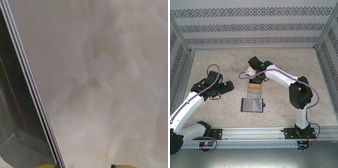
depth of point (x=118, y=15): 7 inches
less depth (point (x=24, y=17) vs point (x=163, y=43)): Point (x=24, y=17)
depth reading for point (x=138, y=160): 9 inches
point (x=93, y=31) z distance from camera: 7 inches
